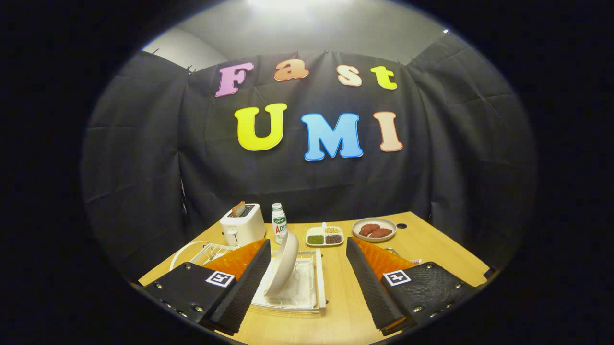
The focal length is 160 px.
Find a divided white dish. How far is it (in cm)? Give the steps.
Pixel: (324, 236)
Opposite edges: (305, 235), (343, 233)
Size in pixels = √((343 − 305)² + (235 − 233)²) = 38 px
Actual size ≈ 14.7 cm
Distance from the camera = focal length × actual size ÷ size in pixels = 160 × 14.7 ÷ 38 = 61.9 cm
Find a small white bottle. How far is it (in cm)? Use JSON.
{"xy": [278, 222], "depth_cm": 54.4}
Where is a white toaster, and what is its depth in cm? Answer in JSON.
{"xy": [242, 224], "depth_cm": 47.0}
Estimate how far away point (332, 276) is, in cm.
34.6
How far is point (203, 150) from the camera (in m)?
0.793
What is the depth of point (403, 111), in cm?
88.2
